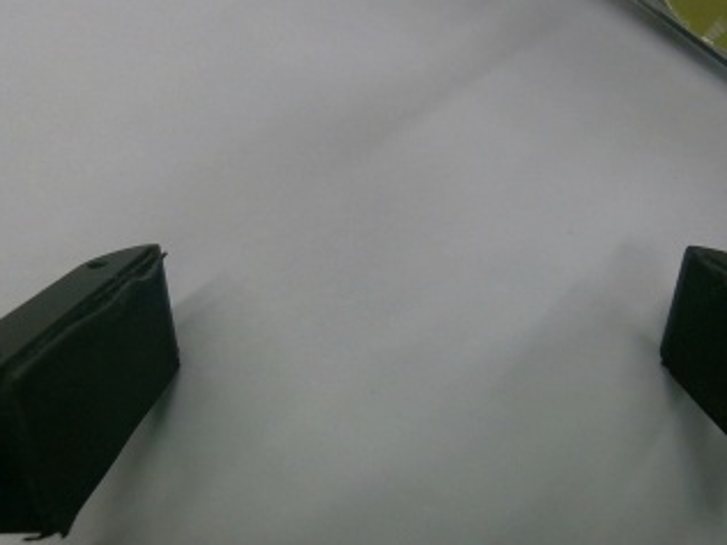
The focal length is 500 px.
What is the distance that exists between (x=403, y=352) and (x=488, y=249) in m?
0.029

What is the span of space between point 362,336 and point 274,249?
0.026 metres

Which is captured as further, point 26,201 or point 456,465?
point 26,201

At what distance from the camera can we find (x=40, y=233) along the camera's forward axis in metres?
0.109

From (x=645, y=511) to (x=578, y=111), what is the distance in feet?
0.284

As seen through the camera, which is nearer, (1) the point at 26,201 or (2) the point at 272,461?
(2) the point at 272,461

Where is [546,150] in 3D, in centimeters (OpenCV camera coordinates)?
(4.2, -2.8, 11.3)

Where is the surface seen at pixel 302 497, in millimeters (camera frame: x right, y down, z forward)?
(-10, 39, 87)

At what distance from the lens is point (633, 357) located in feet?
0.308

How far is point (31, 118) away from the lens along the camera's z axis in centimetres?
12.1

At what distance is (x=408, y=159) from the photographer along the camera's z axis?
0.370 feet

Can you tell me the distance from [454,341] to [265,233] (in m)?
0.045

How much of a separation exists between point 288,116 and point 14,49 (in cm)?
7.4

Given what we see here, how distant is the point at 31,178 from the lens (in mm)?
114

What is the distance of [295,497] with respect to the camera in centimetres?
8.7

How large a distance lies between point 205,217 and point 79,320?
48 millimetres

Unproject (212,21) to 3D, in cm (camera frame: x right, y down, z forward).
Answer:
(-3.9, -6.5, 13.1)

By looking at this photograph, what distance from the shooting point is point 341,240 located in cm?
10.6

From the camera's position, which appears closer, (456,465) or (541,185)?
(456,465)

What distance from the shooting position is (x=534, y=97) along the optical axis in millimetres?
118

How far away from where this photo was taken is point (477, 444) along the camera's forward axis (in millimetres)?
89
